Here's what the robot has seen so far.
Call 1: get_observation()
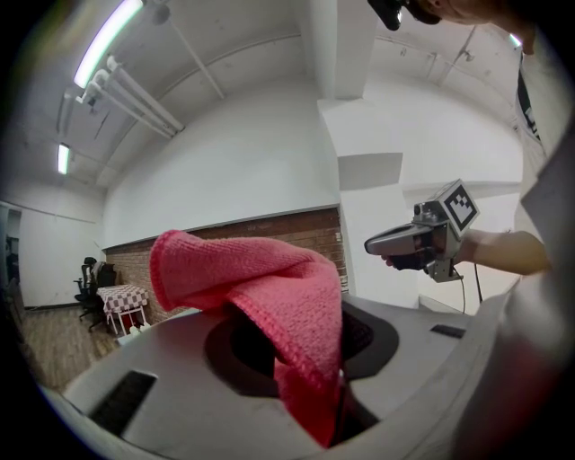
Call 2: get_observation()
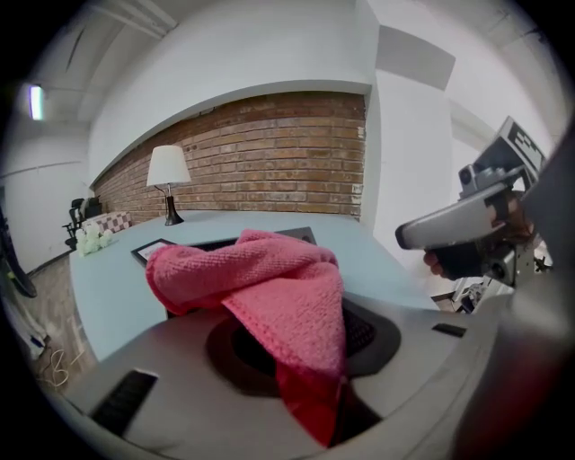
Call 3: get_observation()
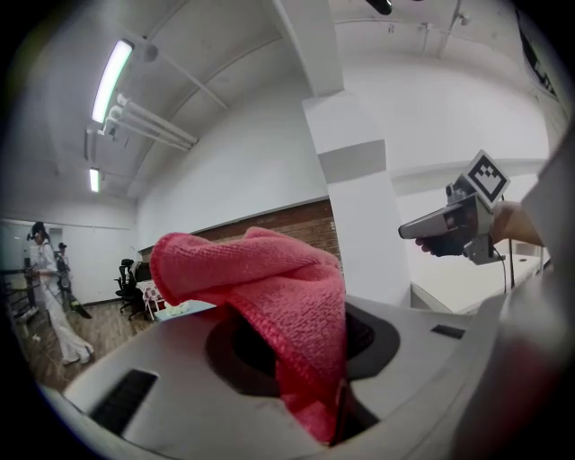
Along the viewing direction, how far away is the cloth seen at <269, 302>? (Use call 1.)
6.1 cm.
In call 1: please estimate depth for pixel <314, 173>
85.6 cm.
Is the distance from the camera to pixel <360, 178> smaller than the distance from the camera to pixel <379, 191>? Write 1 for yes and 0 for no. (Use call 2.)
0
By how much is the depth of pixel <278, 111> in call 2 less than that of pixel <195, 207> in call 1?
37.6 cm.
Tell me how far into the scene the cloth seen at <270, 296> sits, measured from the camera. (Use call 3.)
6.6 cm.
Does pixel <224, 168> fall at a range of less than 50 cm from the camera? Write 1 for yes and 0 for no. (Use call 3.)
0
